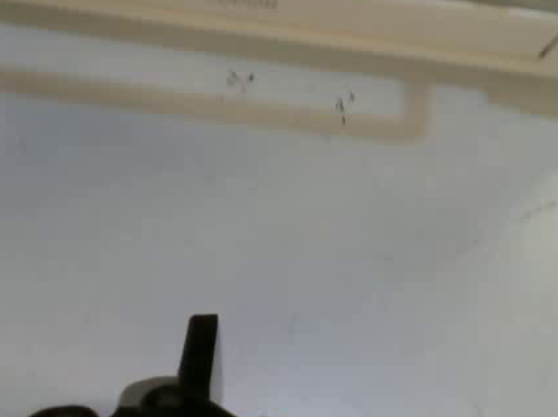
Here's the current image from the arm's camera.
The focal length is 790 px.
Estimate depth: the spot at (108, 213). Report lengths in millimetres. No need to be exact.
474 millimeters
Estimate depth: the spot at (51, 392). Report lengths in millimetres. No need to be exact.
427 millimeters
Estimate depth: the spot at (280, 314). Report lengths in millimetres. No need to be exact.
468 millimeters
